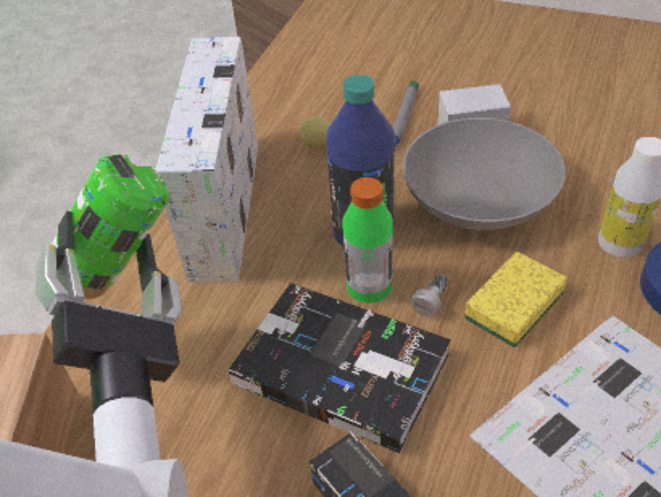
**Let me know the depth of the box @ (210, 160).**
Depth: 73.4 centimetres.

**Let me know the depth of the point at (569, 371).**
Depth: 72.9 centimetres.

**Let me know the depth of the bolt @ (429, 297).**
Depth: 76.6 centimetres.

**Let me know the depth of the point at (295, 318).**
Depth: 76.5 centimetres.

